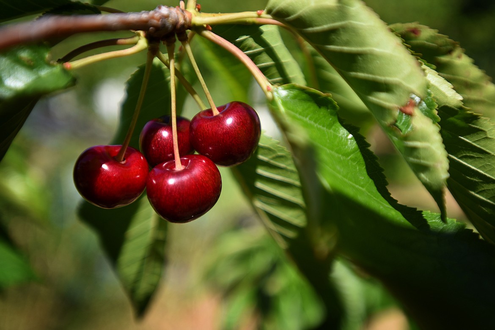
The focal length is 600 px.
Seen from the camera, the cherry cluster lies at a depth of 18.4 cm.
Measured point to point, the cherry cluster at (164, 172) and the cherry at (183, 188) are 0.9 cm apart.
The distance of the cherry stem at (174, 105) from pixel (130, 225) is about 10.3 cm.
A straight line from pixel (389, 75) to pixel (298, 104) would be 3.0 cm long.
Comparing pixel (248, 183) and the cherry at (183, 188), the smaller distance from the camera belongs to the cherry at (183, 188).
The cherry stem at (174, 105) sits 18.5 cm from the camera.
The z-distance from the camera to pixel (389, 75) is 17.2 cm.
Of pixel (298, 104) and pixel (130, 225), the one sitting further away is pixel (130, 225).
